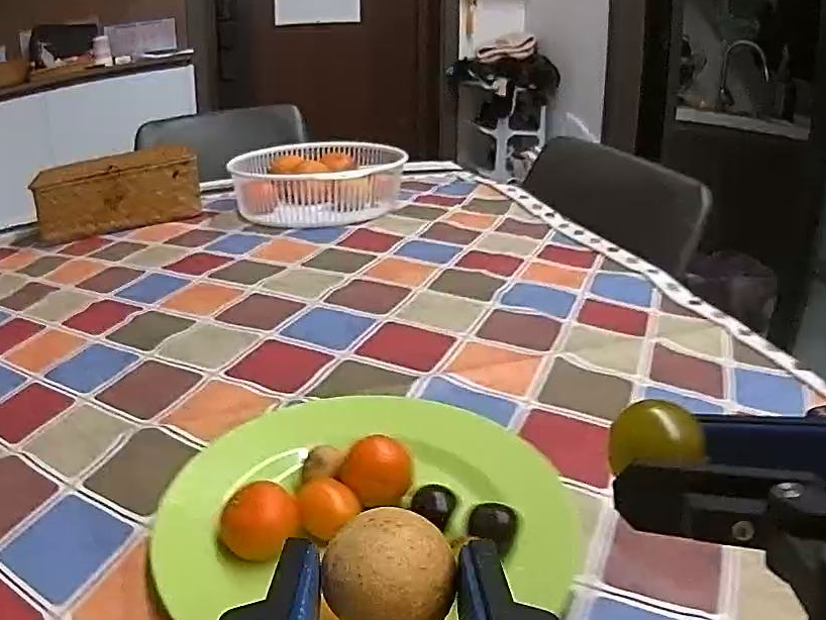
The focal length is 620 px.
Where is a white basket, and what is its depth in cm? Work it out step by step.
Pixel: (357, 194)
Edges: (234, 189), (400, 178)
Apparent size = √((400 - 234)² + (189 - 178)²) = 166 px
Actual size ≈ 22.8 cm
Depth = focal length · actual size / apparent size = 620 · 22.8 / 166 = 85.2 cm
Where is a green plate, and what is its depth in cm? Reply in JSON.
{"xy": [465, 453], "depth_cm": 36.6}
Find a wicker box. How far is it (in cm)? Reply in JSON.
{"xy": [128, 189], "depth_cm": 80.7}
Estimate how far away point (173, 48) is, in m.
1.729
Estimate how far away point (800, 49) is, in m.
2.288
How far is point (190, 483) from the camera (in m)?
0.335
